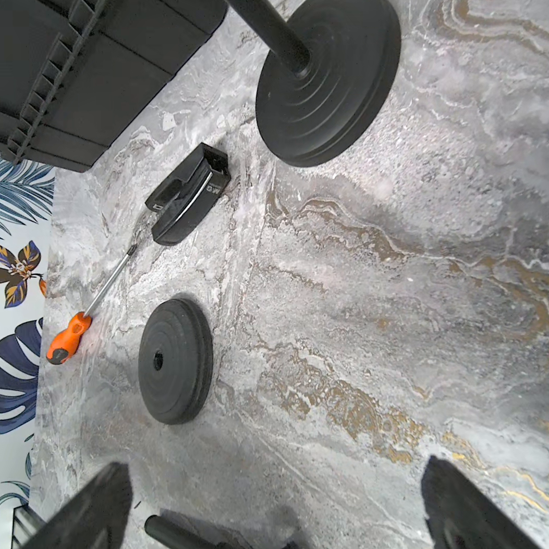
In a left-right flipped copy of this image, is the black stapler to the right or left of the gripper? Right
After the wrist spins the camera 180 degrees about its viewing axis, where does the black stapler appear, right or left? Right
